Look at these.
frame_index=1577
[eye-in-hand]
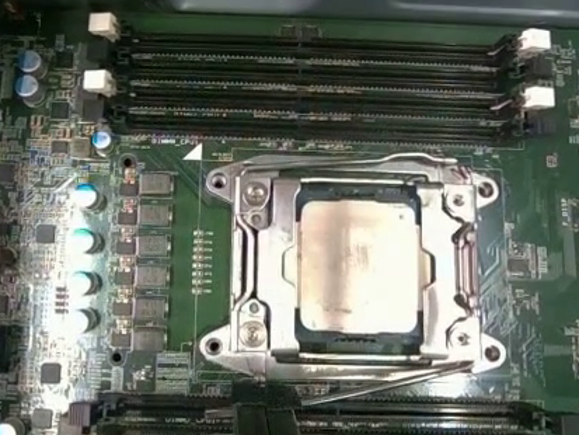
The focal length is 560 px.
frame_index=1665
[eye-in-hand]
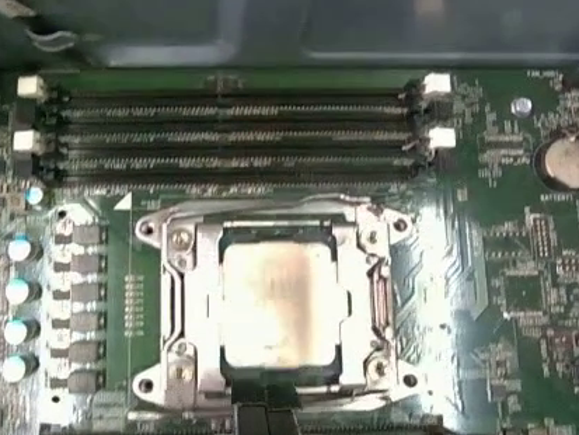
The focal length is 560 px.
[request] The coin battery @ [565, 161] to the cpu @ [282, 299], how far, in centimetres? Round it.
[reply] They're about 12 centimeters apart.
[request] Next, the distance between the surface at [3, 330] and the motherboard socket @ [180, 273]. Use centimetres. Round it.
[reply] Roughly 7 centimeters in a straight line.
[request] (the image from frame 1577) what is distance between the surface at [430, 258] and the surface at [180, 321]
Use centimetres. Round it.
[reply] Roughly 9 centimeters in a straight line.
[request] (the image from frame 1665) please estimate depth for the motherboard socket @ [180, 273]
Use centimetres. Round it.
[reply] It's roughly 20 centimeters from the lens.
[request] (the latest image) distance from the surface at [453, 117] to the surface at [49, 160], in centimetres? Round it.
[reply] Just about 16 centimeters.
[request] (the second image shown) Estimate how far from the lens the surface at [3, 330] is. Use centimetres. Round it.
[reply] It's roughly 19 centimeters from the lens.
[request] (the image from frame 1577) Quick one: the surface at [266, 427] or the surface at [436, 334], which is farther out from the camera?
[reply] Looks like the surface at [436, 334].
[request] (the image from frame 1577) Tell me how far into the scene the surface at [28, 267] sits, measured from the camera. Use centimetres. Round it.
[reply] 18 centimeters.
